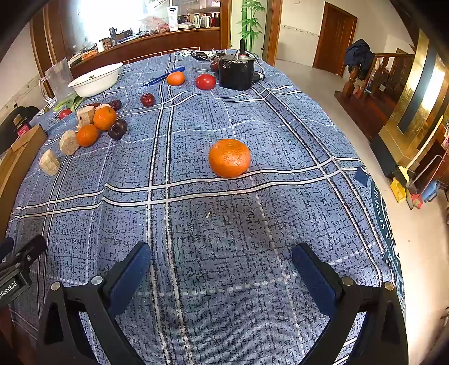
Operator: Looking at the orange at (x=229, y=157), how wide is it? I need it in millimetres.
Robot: around 33 millimeters
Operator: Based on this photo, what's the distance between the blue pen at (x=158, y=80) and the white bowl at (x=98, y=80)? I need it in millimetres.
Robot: around 148 millimeters
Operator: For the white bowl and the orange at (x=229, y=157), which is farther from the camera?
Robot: the white bowl
